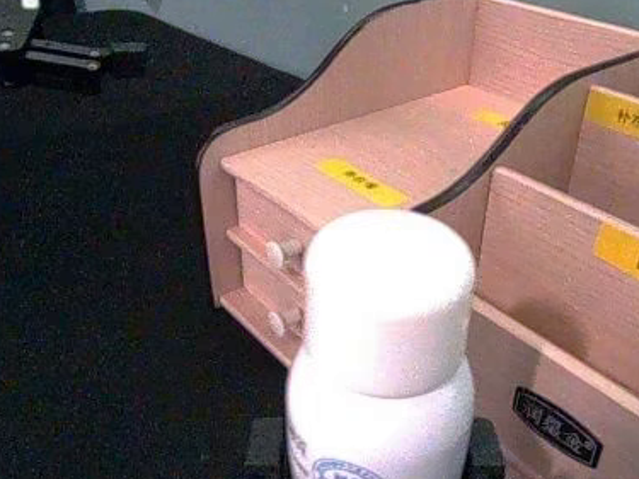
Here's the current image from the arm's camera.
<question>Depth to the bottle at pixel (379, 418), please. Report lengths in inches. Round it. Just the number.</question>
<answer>5</answer>
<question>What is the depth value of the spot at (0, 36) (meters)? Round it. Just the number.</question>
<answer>0.34</answer>
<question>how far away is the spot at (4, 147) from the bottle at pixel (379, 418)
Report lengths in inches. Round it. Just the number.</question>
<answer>19</answer>
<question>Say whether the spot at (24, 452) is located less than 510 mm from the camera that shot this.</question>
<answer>yes</answer>
